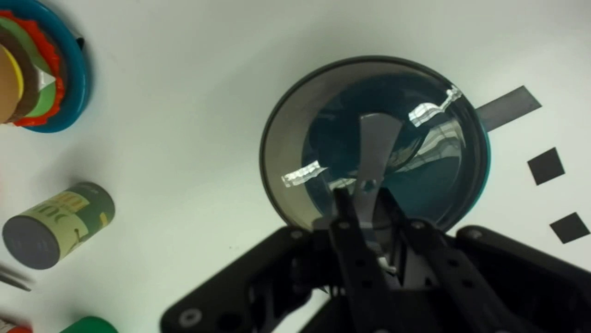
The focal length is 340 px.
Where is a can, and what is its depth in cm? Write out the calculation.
Location: (64, 222)
Opposite edges: (47, 200), (73, 250)
Size in pixels = sqrt((73 - 47)**2 + (250 - 200)**2) = 56 px
Physical size ~ 4.2 cm
Distance from the camera = focal length * physical size / size in pixels = 340 * 4.2 / 56 = 25.5 cm
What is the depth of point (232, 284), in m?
0.095
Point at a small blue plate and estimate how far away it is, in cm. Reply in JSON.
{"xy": [80, 95], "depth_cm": 24.7}
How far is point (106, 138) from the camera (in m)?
0.269
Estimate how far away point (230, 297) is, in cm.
9.1
